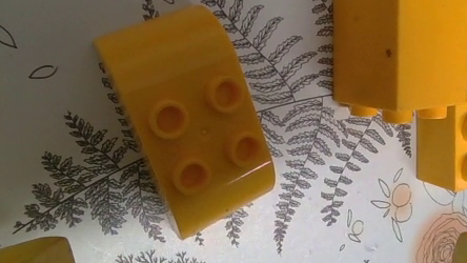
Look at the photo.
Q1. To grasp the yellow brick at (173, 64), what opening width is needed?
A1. 3.0 cm

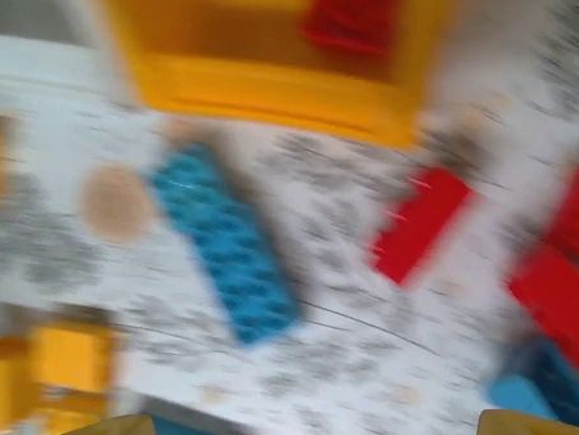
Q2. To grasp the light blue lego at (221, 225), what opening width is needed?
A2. 3.2 cm

